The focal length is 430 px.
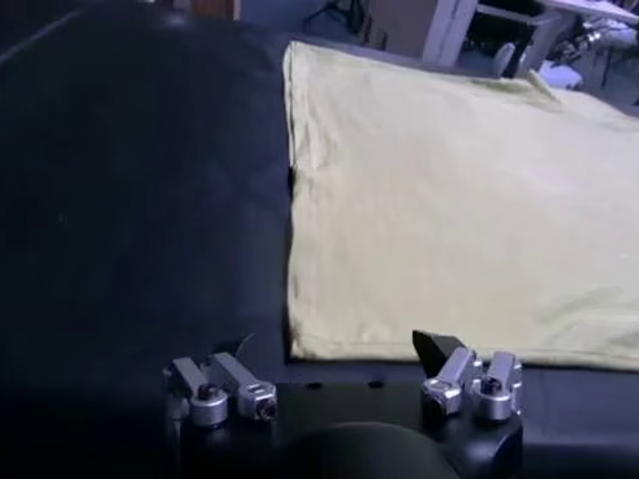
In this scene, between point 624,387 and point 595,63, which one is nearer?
point 624,387

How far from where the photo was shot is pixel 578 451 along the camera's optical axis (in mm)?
238

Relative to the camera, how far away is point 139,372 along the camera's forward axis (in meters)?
0.220

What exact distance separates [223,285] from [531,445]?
0.201m

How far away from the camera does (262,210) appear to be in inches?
13.03

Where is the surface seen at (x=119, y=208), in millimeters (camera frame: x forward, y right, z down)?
(301, -142, -22)

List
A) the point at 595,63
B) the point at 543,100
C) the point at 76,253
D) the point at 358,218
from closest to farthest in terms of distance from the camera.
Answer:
1. the point at 76,253
2. the point at 358,218
3. the point at 543,100
4. the point at 595,63

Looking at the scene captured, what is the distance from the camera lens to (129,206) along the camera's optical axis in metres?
0.304

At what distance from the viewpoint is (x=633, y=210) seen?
0.441m

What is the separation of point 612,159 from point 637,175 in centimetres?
3.3

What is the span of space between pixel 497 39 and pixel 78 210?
4093 mm

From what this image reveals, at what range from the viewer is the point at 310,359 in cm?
24.5

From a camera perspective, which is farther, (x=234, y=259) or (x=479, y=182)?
(x=479, y=182)

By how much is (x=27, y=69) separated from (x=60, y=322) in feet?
1.020

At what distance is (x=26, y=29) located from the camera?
0.471 metres

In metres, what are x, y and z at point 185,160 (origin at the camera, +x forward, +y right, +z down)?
(0.357, -0.112, -0.066)

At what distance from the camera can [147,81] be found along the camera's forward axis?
440 mm
